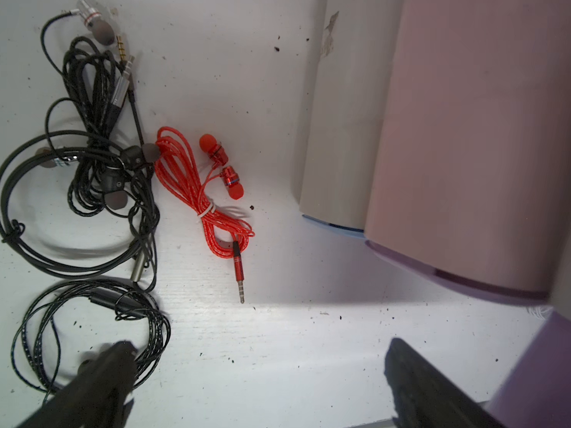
how far to the earbud at (209, 145) from the fingertips
About 13.2 centimetres.

